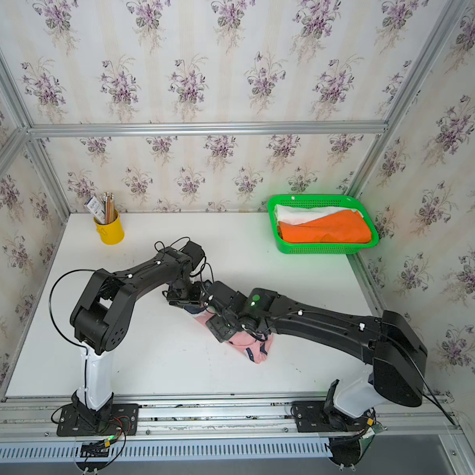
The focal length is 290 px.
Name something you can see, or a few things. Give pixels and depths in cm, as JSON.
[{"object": "white shorts", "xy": [294, 216], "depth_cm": 112.4}, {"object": "green plastic basket", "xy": [289, 247], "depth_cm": 103.8}, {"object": "yellow pencil cup", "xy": [112, 233], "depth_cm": 106.2}]
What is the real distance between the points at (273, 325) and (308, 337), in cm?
19.2
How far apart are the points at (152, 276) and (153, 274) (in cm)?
0.6
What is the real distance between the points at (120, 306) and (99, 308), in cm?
5.7
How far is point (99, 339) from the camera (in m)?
0.51
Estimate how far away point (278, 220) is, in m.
1.12
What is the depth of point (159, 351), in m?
0.94
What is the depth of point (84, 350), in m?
0.55
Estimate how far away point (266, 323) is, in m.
0.54
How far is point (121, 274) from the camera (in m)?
0.56
